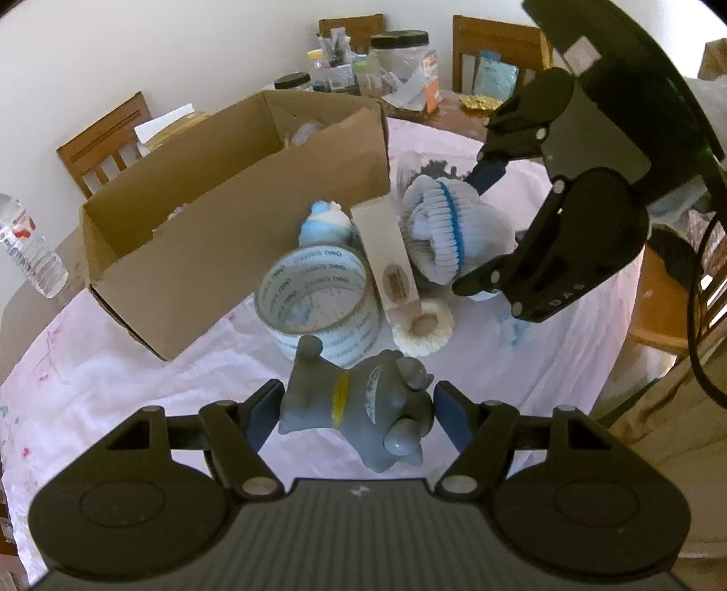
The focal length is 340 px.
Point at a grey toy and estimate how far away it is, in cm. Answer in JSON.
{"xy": [377, 403], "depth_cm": 13.2}
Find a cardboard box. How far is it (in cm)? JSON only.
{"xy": [246, 193], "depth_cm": 23.1}
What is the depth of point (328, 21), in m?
1.142
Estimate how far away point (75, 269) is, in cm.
40.8
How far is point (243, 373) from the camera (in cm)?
24.4
